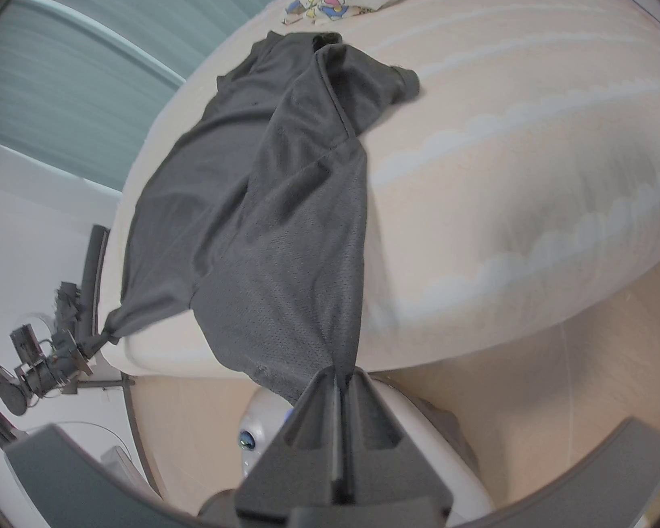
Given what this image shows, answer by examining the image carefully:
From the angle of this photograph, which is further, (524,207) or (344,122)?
(344,122)

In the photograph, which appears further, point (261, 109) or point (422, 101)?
point (261, 109)

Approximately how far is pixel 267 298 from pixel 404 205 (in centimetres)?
10.0

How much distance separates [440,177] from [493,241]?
1.73 inches

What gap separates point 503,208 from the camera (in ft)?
0.27

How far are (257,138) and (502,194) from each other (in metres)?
0.21

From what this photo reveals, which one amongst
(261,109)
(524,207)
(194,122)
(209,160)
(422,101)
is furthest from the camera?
(194,122)

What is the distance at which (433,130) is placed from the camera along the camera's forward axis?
0.344 feet

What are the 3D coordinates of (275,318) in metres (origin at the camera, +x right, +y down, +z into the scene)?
(-0.034, 0.034, 0.127)

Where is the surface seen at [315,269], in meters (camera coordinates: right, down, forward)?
(-0.009, 0.003, 0.121)

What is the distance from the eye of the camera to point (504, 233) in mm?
81

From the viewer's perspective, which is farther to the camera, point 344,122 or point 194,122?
point 194,122

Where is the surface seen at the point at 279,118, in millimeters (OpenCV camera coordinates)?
(-41, -117, 146)

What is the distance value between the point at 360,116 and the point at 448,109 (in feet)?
0.19

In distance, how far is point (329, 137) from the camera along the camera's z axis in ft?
0.43

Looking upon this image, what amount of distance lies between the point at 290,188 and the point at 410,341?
116 mm

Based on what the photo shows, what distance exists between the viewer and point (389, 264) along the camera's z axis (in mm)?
106

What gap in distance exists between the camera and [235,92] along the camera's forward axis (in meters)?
0.25

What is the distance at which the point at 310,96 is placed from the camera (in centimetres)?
13.3

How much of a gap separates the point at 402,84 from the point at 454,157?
66mm

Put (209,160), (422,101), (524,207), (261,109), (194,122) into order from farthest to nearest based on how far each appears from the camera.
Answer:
(194,122) > (209,160) > (261,109) > (422,101) > (524,207)

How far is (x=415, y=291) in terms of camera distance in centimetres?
9.9

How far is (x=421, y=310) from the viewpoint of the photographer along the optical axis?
9.7cm
